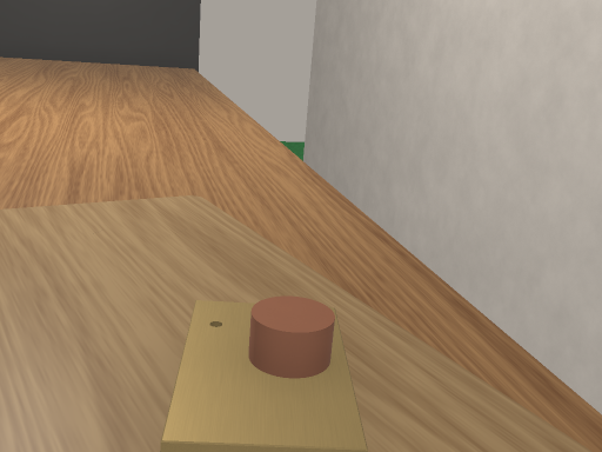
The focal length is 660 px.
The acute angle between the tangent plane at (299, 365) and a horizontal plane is 90 degrees.
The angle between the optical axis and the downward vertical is 72 degrees.
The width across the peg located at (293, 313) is 0.036 meters.
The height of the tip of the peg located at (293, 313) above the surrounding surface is 0.021 meters.
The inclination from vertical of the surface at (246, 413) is 90 degrees.
